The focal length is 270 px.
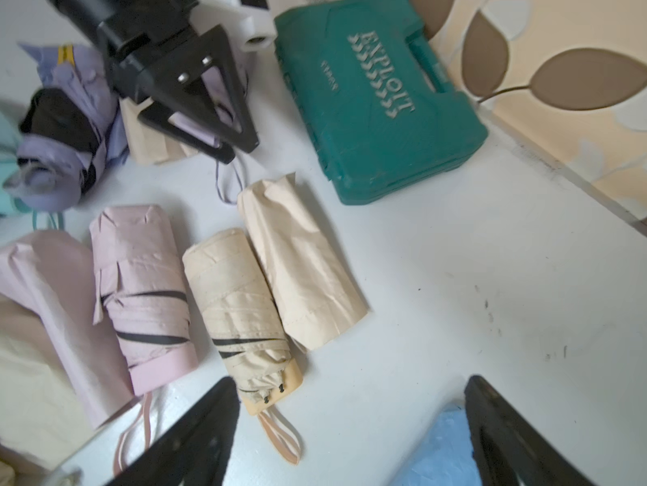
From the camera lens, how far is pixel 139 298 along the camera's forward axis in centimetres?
26.2

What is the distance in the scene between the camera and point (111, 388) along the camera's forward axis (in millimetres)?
255

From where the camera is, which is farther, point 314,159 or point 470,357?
point 314,159

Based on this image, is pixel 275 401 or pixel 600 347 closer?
pixel 275 401

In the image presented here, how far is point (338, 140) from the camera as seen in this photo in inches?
11.53

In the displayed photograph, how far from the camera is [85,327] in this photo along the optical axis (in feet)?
0.857

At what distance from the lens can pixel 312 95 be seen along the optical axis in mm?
308

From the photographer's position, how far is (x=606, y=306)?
302mm

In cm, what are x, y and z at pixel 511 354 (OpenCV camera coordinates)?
(21.1, 11.5, 28.7)

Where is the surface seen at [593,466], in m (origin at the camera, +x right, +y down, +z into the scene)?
(0.279, 0.215, 0.258)

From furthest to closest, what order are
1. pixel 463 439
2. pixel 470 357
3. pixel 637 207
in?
pixel 637 207
pixel 470 357
pixel 463 439

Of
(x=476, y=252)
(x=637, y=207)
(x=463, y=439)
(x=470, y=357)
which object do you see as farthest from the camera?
(x=637, y=207)

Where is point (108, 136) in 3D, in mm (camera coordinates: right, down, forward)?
(-254, -119, 350)

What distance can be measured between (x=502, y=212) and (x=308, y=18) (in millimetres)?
337

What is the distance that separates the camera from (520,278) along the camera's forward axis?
310mm

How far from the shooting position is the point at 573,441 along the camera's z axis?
264 mm

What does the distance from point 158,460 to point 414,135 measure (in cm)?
31.2

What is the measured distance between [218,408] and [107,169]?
35.7 cm

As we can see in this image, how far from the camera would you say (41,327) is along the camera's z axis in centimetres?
25.8

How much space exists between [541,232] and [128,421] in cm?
49.0

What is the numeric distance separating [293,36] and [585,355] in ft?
1.607

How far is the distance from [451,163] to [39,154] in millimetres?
445

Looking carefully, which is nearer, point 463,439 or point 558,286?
point 463,439
